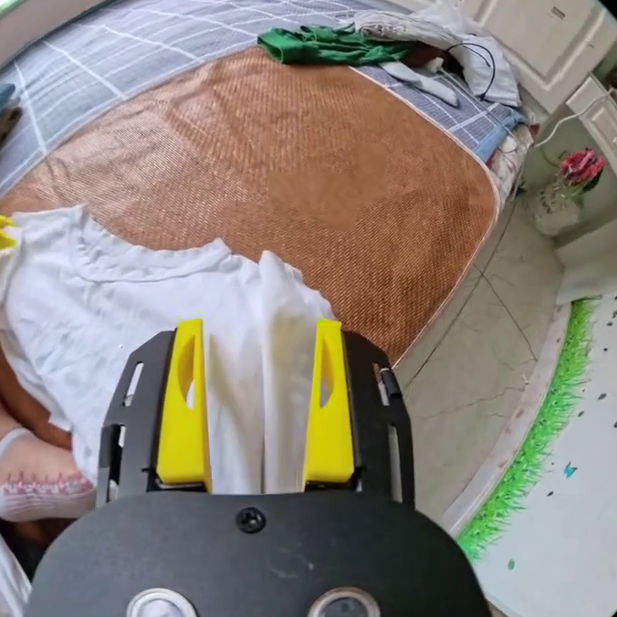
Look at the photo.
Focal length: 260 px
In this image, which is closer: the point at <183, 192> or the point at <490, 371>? The point at <183, 192> sits closer.
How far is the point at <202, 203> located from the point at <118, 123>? Around 36.0 cm, point to point.
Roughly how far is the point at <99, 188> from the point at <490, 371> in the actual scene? ~170.7 cm
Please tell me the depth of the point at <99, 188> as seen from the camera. The point at <99, 188> sits about 35.2 cm away.
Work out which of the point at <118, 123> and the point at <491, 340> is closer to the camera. The point at <118, 123> is the nearer one.
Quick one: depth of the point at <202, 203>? It's about 38.5 cm away.
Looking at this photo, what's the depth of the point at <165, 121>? Estimated at 42.0 cm.
